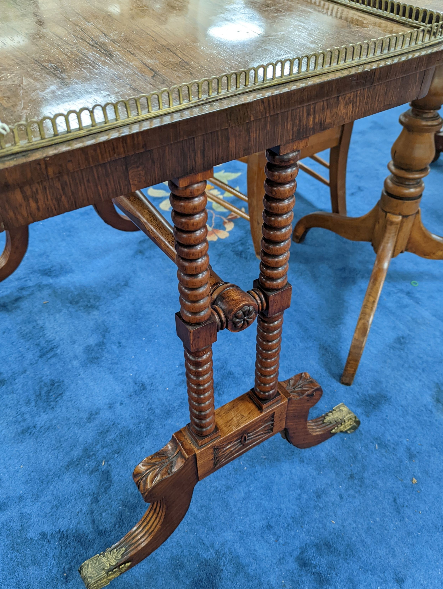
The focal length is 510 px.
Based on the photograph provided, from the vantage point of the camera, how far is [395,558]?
3.16 feet

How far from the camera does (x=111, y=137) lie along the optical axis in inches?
19.2

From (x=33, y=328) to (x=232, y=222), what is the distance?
79cm

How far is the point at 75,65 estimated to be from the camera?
0.61 meters

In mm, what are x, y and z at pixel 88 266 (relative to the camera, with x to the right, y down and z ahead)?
(-423, -89, 1633)

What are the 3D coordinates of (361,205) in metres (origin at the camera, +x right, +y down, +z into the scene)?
(0.53, -0.34, 1.89)

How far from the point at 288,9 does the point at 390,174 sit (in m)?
1.04

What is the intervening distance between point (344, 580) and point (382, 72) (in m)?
0.87

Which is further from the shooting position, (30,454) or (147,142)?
(30,454)

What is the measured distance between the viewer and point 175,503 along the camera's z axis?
0.95m

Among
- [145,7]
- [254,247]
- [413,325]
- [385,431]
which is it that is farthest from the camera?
[254,247]

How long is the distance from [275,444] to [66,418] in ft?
1.62

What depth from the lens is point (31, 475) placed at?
109 cm

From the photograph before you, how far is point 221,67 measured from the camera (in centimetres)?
61

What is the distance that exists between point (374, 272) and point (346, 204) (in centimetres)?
61

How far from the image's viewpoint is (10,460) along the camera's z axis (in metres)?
1.12

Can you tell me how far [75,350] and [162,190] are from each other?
0.88 metres

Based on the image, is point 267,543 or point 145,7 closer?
point 145,7

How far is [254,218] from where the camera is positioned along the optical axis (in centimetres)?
156

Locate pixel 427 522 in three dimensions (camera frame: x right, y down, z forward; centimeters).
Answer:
(42, 46, 101)

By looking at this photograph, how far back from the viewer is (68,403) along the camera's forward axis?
1235mm

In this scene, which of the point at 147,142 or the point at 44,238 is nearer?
the point at 147,142

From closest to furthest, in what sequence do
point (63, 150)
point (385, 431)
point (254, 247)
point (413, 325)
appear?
point (63, 150) < point (385, 431) < point (413, 325) < point (254, 247)
